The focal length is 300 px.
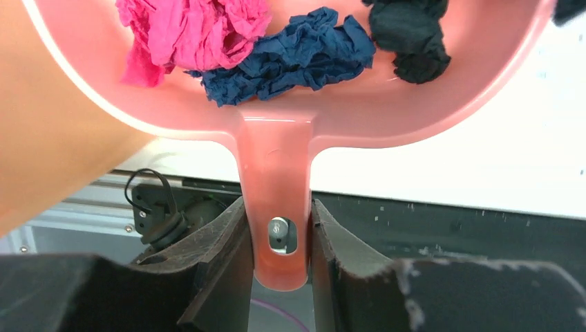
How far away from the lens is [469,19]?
3.50 inches

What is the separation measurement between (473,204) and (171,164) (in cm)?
37.5

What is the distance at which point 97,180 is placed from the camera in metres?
0.38

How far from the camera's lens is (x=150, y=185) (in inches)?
14.91

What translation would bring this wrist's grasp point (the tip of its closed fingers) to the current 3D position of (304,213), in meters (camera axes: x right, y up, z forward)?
(0.010, 0.002, -0.045)

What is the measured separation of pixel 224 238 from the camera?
9.1 centimetres

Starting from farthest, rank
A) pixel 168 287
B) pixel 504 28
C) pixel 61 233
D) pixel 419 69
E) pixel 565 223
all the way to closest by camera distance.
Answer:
1. pixel 61 233
2. pixel 565 223
3. pixel 419 69
4. pixel 504 28
5. pixel 168 287

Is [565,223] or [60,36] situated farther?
[565,223]

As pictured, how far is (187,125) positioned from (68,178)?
15.7cm

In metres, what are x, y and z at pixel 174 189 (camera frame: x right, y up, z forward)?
(-0.147, -0.025, 0.377)

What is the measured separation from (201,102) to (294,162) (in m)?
0.04

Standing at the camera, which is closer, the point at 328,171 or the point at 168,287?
the point at 168,287

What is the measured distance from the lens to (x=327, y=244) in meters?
0.09

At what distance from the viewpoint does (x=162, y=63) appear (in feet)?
0.32

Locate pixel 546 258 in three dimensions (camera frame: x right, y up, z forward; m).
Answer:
(0.327, -0.113, 0.378)

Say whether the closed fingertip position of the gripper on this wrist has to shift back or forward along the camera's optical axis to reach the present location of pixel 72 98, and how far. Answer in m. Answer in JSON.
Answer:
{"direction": "forward", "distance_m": 0.028}

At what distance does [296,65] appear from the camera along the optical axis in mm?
93

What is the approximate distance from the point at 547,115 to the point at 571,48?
6.8 centimetres

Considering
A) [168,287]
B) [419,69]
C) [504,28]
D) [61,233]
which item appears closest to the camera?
[168,287]

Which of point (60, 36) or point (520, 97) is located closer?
point (60, 36)

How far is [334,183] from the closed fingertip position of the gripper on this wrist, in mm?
222

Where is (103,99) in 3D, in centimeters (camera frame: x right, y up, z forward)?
(-5.9, 2.2, 9.3)

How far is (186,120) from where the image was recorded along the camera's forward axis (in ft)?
0.32

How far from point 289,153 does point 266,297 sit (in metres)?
0.05

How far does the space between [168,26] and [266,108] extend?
0.04 metres

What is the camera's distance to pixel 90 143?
0.687 ft

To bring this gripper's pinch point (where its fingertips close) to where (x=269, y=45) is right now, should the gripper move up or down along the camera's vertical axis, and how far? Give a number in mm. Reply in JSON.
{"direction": "up", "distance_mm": 54}
